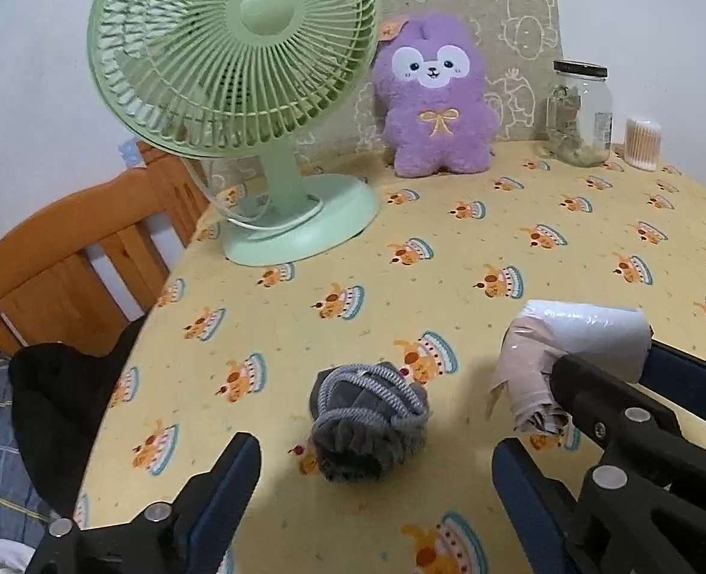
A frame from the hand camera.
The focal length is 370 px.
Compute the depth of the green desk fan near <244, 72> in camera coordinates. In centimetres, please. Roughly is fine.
Around 20 centimetres
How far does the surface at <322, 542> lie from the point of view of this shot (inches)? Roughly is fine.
Around 5 inches
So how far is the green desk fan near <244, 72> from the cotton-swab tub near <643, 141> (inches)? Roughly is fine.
Around 20 inches
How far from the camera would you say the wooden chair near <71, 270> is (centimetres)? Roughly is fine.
Around 57 centimetres
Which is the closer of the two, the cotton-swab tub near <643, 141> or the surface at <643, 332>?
The surface at <643, 332>
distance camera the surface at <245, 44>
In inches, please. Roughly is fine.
Around 7 inches
